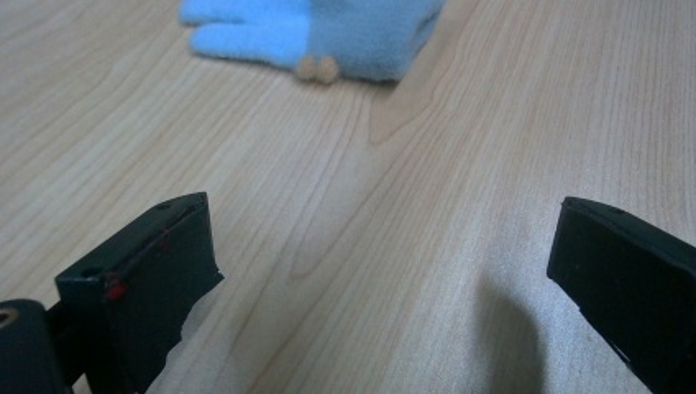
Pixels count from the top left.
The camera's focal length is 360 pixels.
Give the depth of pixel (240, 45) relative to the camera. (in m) Close to 0.161 metres.
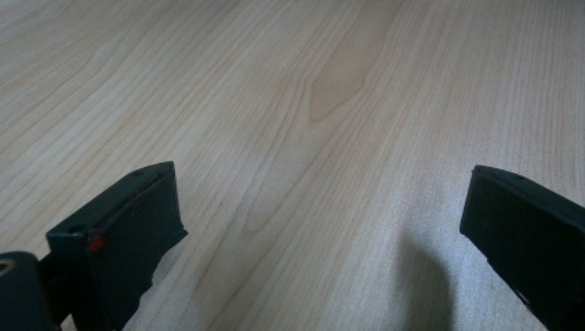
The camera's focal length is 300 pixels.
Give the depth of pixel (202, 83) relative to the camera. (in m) Close to 0.151 metres.
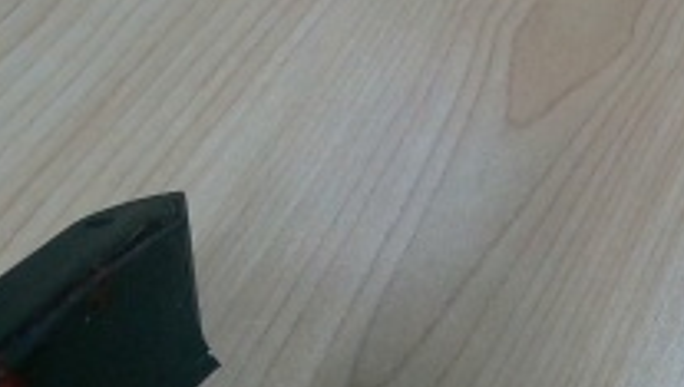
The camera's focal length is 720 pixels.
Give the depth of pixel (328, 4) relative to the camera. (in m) Close to 0.163 metres.
